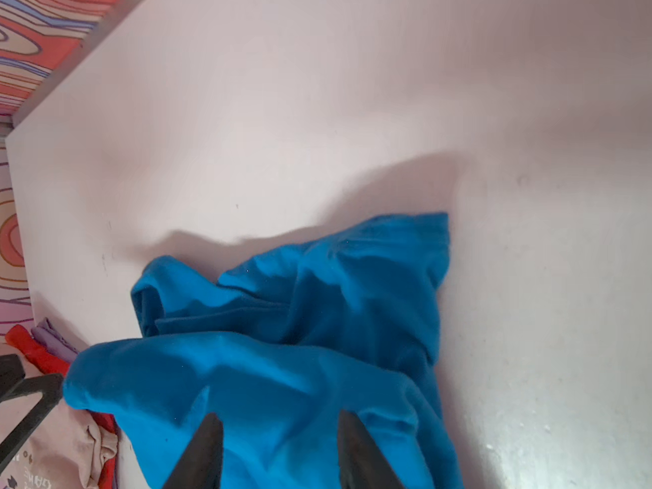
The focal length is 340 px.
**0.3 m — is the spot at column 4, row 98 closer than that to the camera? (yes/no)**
No.

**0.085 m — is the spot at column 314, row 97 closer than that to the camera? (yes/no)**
No.

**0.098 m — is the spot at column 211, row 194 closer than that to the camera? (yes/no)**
No.

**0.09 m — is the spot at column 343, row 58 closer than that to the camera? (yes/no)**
No.

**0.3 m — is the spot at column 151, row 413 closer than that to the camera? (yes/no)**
Yes.

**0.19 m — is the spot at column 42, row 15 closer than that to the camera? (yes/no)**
No.

